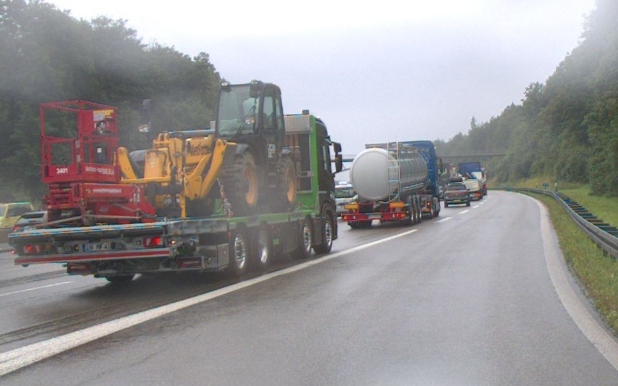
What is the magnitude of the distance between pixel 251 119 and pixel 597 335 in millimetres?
10392

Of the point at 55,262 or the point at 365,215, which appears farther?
the point at 365,215

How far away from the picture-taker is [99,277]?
49.5ft

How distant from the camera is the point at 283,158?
21.5m

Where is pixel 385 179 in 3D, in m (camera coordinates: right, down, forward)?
(2.95, -0.52, 39.26)

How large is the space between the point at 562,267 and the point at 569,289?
417 centimetres

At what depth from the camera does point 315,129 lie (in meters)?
23.6

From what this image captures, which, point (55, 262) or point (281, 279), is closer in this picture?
point (55, 262)

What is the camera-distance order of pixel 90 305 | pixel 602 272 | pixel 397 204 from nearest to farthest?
pixel 602 272 < pixel 90 305 < pixel 397 204

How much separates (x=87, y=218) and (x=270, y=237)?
4907 mm

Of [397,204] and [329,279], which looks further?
[397,204]

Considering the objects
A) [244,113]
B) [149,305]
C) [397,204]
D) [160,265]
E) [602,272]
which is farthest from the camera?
[397,204]

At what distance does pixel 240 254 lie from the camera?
59.8 ft

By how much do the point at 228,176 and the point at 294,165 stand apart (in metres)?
3.74

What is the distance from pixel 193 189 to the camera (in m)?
18.4

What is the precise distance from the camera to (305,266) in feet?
64.3

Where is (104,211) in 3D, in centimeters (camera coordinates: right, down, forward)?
(-326, 29, 1661)

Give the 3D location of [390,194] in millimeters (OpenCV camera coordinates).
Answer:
(3134, 40, 39219)

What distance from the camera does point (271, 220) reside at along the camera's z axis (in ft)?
65.5

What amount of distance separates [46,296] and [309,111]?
9.64m

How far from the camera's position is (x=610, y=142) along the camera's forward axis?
69.6 metres

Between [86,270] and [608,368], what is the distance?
1045 cm

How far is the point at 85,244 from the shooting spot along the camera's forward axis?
15.4 meters
